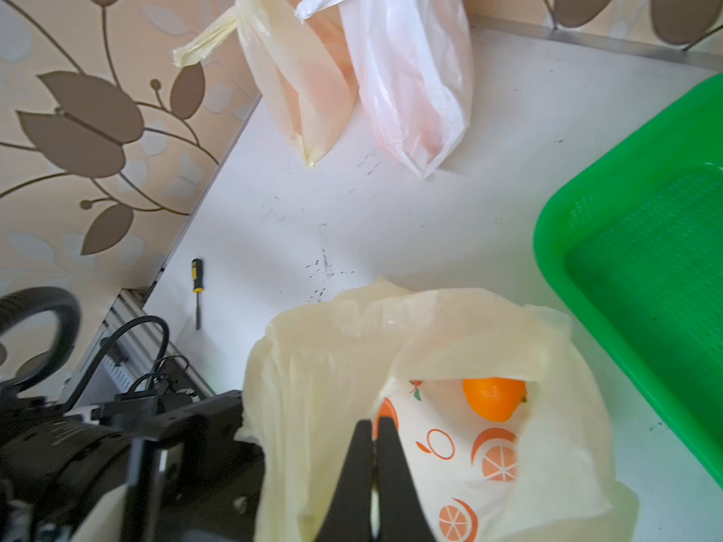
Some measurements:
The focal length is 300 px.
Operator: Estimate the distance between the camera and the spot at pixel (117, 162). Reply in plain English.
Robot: 56.6 centimeters, roughly.
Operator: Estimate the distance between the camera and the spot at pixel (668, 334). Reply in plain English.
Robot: 31.1 centimeters, roughly.
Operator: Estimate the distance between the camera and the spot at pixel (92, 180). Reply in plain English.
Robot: 55.3 centimeters, roughly.
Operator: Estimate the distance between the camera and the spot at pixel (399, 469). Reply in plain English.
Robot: 7.4 centimeters, roughly.
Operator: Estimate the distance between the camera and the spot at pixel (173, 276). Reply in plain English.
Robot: 62.2 centimeters, roughly.
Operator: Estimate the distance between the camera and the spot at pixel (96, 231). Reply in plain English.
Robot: 59.8 centimeters, roughly.
